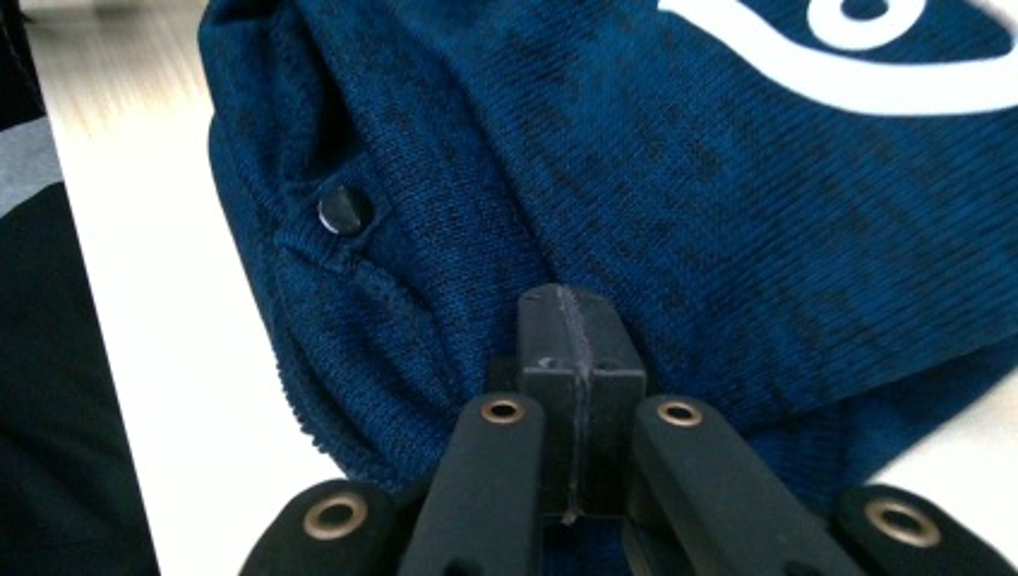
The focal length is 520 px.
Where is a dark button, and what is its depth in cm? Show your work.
Position in the image: (344, 207)
Edges: (334, 232), (355, 189)
Size in the image = √((355 - 334)² + (232 - 189)²) = 48 px
Real size ≈ 1.5 cm
Distance = focal length × real size / size in the image = 520 × 1.5 / 48 = 16.2 cm
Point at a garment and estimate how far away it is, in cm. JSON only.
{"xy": [704, 214], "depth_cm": 12.3}
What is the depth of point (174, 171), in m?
0.195
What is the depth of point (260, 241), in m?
0.162
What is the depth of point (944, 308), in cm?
10.7
